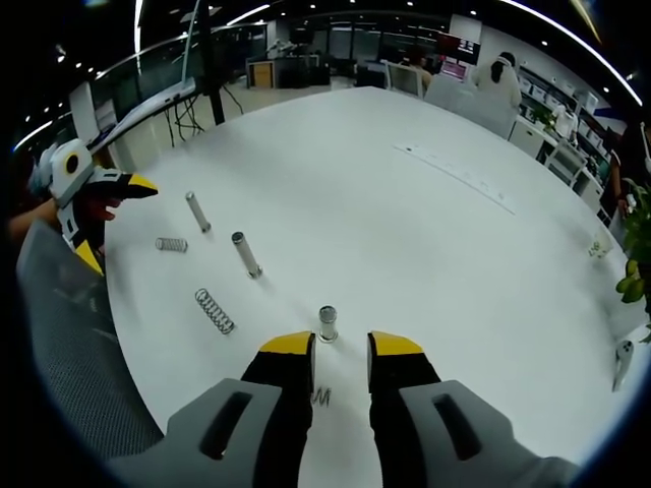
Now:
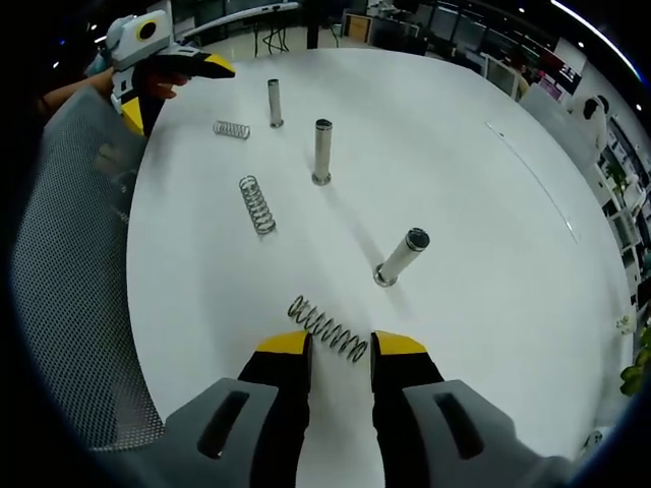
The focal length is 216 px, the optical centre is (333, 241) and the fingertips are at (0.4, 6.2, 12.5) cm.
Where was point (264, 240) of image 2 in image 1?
[229, 335]
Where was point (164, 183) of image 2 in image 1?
[134, 307]
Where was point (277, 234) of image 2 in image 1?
[236, 328]
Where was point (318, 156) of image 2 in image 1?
[244, 260]
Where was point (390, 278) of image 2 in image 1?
[332, 334]
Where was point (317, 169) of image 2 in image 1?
[248, 267]
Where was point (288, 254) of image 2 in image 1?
[250, 342]
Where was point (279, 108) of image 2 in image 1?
[202, 216]
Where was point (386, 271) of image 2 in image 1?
[325, 333]
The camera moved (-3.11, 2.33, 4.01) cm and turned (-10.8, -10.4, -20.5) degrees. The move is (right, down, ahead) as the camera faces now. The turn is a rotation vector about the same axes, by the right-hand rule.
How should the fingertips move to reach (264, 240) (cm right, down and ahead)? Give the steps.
In image 1: (229, 335)
Lens distortion: too large to triangulate
Depth ≈ 15.3 cm
Right of the camera = (x − centre x) × depth ÷ focal length = (264 − 333) × 15.3 ÷ 216 = -4.9 cm
Down from the camera = (y − centre y) × depth ÷ focal length = (240 − 241) × 15.3 ÷ 216 = -0.1 cm
From the fingertips = (right, down, depth) − fingertips = (-4.9, -0.1, 15.3) − (0.4, 6.2, 12.5) = (-5.3, -6.3, 2.8) cm
Between the fingers? no
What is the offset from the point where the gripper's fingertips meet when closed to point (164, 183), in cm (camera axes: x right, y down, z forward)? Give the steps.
In image 1: (134, 307)
Lens distortion: too large to triangulate
Depth ≈ 17.6 cm
Right of the camera ≈ -18.5 cm
Down from the camera ≈ -6.3 cm
From the fingertips = (right, down, depth) − fingertips = (-18.5, -6.3, 17.6) − (0.4, 6.2, 12.5) = (-18.9, -12.5, 5.1) cm
Between the fingers? no
